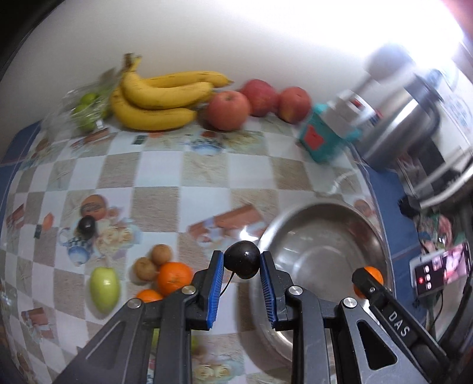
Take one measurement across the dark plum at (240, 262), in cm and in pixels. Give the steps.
Physical size ≈ 2.5 cm
Endpoints: (233, 273), (253, 243)
Apparent size = √((253 − 233)² + (273 − 243)²) = 36 px
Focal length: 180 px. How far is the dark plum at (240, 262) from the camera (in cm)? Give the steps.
Distance = focal length × physical size ÷ apparent size = 180 × 2.5 ÷ 36 = 12.5 cm
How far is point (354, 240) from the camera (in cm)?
24.6
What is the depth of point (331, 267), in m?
0.227
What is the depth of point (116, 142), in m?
0.239
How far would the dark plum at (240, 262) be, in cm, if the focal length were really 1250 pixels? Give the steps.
Distance = focal length × physical size ÷ apparent size = 1250 × 2.5 ÷ 36 = 86.8 cm
